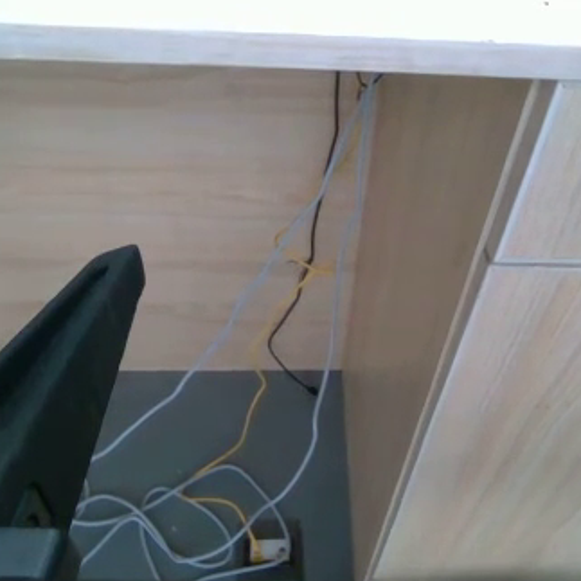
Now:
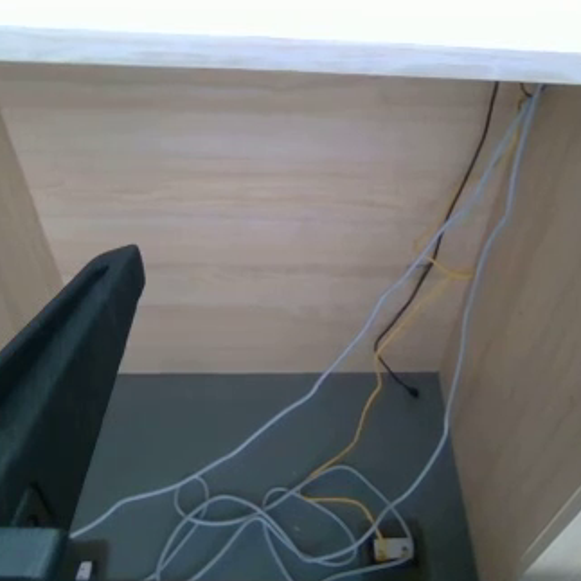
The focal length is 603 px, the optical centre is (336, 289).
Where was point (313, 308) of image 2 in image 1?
[199, 305]
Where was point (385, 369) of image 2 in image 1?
[279, 367]
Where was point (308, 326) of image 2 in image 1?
[198, 323]
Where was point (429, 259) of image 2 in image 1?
[304, 255]
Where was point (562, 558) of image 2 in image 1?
[406, 557]
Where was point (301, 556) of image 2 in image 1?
[172, 557]
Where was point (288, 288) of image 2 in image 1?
[169, 285]
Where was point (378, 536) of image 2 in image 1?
[252, 537]
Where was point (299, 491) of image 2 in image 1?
[181, 491]
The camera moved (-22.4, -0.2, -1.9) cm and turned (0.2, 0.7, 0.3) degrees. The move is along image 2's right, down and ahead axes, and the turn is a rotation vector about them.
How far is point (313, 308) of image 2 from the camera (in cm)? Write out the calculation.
Match in image 1: (199, 305)
Lens distortion: small
Corrected for the turn = (199, 305) rotated by (-0.2, -0.7, -0.3) degrees = (191, 308)
Disparity in x = 191 - 313 = -122 px
Pixels from centre = 191 - 336 = -145 px
Depth = (focal length * move right - pixels from centre * move ahead) / disparity = (603 * (-22.4) - (-145) * (-1.9)) / (-122) = (-13507.2 - 275.5) / (-122) = -13782.7 / (-122) = 113.0 cm
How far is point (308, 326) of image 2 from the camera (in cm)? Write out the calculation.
Match in image 1: (198, 323)
Lens distortion: small
Corrected for the turn = (198, 323) rotated by (-0.2, -0.7, -0.3) degrees = (190, 326)
Disparity in x = 190 - 308 = -118 px
Pixels from centre = 190 - 336 = -146 px
Depth = (focal length * move right - pixels from centre * move ahead) / disparity = (603 * (-22.4) - (-146) * (-1.9)) / (-118) = (-13507.2 - 277.4) / (-118) = -13784.6 / (-118) = 116.8 cm
